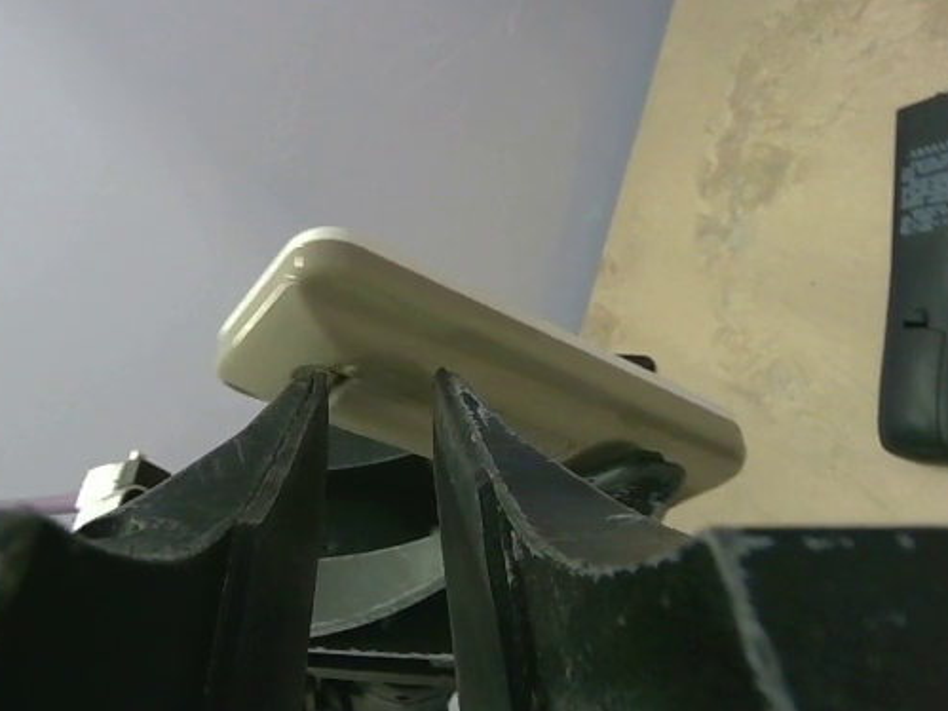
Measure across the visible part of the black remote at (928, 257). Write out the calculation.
True size ≈ 17.8 cm
Endpoints: (928, 101), (928, 461)
Size in pixels = 461 − 101 = 360 px
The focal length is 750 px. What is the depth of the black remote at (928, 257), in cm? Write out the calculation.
Depth = focal length × true size / size in pixels = 750 × 17.8 / 360 = 37.1 cm
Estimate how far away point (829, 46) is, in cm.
45.6
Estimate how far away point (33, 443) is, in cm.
62.4
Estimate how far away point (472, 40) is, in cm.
63.5
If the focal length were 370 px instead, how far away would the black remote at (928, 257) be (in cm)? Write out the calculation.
Depth = focal length × true size / size in pixels = 370 × 17.8 / 360 = 18.3 cm
